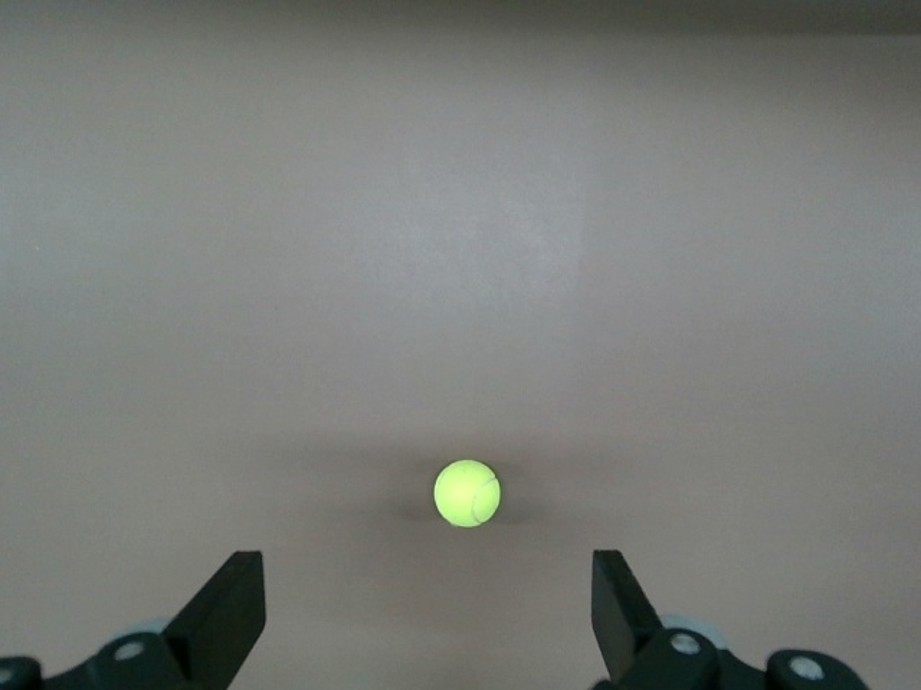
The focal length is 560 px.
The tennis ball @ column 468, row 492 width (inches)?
2.5 in
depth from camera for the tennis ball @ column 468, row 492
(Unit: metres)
0.526 m
